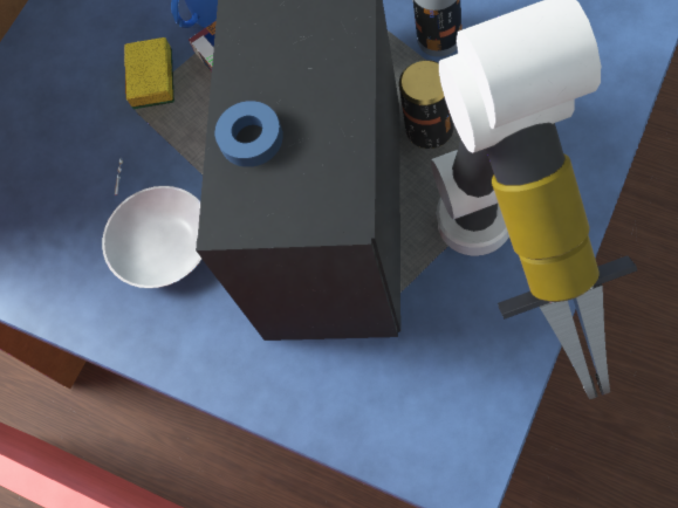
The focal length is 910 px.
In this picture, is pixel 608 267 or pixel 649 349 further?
pixel 649 349

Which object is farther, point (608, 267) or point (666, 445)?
point (666, 445)

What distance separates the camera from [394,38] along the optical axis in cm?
131.7

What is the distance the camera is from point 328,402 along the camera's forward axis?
1130 millimetres

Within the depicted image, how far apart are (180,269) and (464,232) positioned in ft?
1.237

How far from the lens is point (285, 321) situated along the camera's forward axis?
3.591 feet

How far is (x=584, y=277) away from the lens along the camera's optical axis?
2.457 feet

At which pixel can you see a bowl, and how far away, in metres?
[153,237], 1.248 metres

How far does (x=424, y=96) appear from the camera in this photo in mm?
1132

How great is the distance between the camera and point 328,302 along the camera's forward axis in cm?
102.8

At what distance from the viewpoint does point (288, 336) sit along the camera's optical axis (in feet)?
3.779

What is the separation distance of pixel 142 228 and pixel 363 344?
0.349 meters

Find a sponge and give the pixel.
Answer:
[149, 73]

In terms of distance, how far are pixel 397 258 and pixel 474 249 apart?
0.328 ft

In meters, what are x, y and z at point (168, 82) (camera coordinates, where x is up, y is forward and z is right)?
(0.244, 1.309, -0.243)

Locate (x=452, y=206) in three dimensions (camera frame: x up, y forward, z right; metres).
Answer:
(0.054, 1.044, 0.130)

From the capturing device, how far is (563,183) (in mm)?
710

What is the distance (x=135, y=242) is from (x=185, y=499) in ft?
2.603

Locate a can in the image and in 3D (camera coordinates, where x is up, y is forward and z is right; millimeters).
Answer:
(425,105), at (185, 1134, 108)
